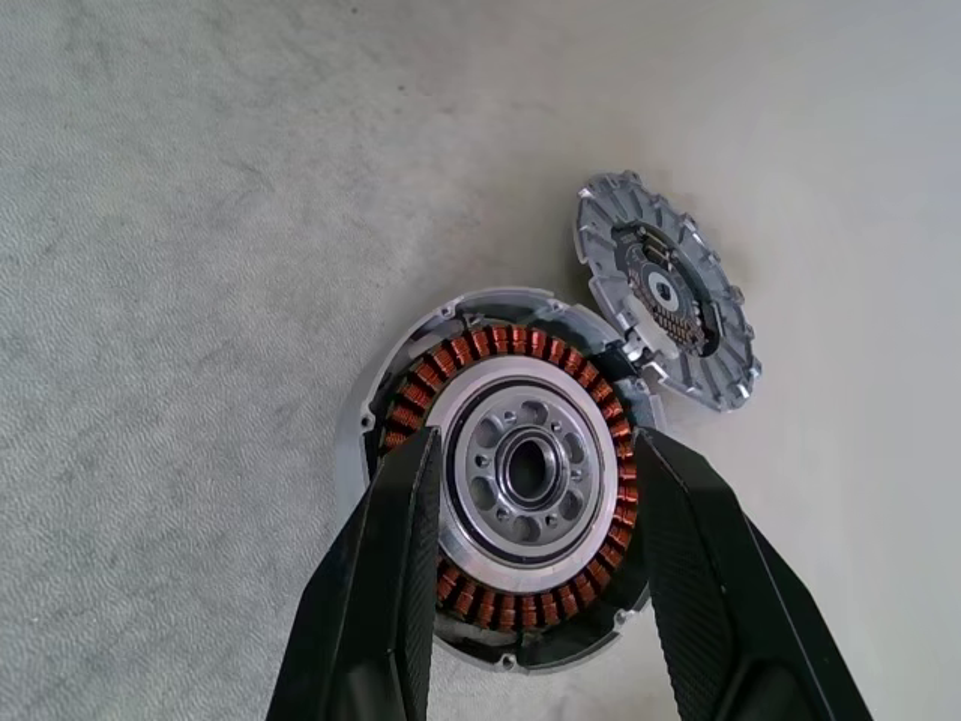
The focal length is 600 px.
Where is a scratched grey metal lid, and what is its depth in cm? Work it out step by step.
Position in the image: (662, 286)
Endpoints: (590, 179), (739, 406)
Size in pixels = √((739 - 590)² + (406 - 179)²) = 272 px
True size ≈ 8.6 cm
Distance = focal length · true size / size in pixels = 600 · 8.6 / 272 = 19.0 cm
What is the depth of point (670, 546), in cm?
8.2
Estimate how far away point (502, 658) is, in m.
0.127
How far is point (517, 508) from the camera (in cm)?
14.1
